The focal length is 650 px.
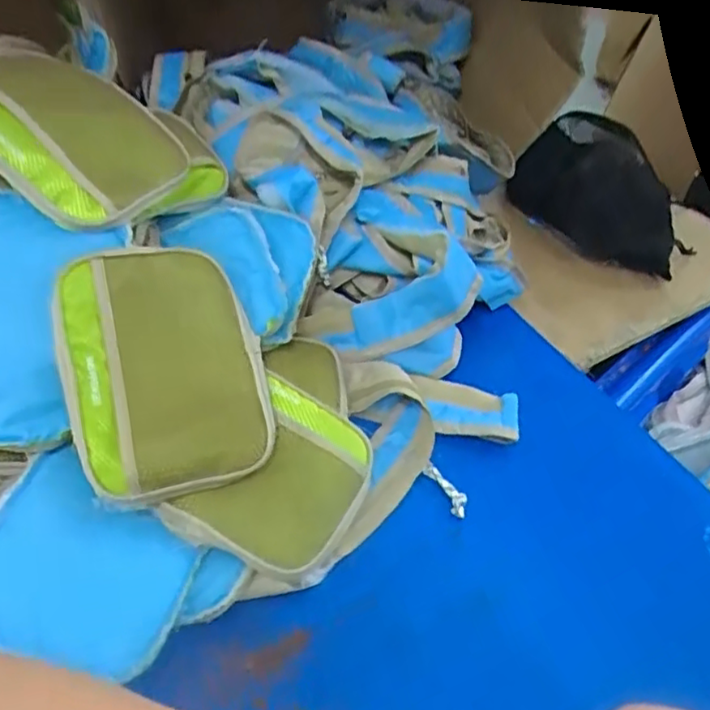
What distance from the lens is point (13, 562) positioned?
42.7 centimetres

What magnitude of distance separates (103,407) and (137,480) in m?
0.058

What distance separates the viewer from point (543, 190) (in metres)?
0.861

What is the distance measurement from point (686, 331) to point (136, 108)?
675mm

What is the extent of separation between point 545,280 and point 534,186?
0.128 m

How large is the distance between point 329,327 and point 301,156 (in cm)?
19.0

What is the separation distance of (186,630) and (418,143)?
1.702 ft

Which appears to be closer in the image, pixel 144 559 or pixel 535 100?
pixel 144 559

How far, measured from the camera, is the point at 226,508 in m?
0.462

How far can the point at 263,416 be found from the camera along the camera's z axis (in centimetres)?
48.2

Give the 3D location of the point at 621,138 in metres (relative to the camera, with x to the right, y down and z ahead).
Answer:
(0.342, -0.278, 0.830)

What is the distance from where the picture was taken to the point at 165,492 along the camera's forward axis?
1.472 ft

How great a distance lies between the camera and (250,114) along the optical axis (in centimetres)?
65.8

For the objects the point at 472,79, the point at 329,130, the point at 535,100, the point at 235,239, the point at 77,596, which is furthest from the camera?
the point at 472,79

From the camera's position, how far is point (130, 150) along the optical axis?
27.07 inches

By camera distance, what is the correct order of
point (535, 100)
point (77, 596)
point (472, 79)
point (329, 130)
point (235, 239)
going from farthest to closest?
point (472, 79) > point (535, 100) > point (329, 130) > point (235, 239) > point (77, 596)

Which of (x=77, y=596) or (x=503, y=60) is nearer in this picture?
(x=77, y=596)

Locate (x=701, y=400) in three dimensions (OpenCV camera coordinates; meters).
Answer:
(0.462, 0.061, 0.861)

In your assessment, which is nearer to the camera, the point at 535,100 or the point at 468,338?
the point at 468,338

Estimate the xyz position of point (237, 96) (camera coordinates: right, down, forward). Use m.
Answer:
(-0.129, -0.282, 0.704)

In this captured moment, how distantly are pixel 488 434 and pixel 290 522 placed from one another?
19.6 centimetres

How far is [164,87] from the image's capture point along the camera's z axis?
80.0 cm

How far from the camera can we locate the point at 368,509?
1.652 ft
